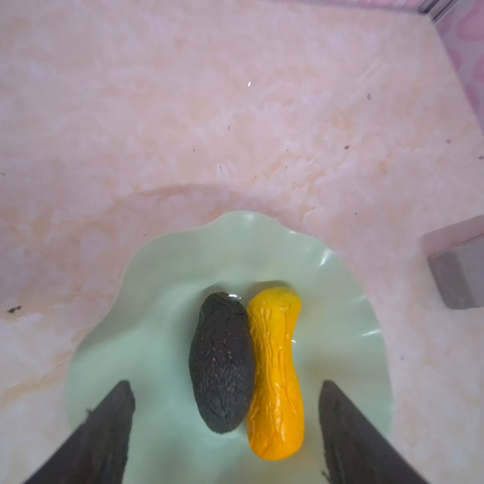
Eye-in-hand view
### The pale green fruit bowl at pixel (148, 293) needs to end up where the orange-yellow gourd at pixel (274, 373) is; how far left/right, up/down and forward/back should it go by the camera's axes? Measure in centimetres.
right 8.9 centimetres, down 5.8 centimetres, forward 1.6 centimetres

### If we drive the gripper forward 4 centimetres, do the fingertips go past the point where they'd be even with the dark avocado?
no

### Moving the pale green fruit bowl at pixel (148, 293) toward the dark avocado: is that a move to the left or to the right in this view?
right

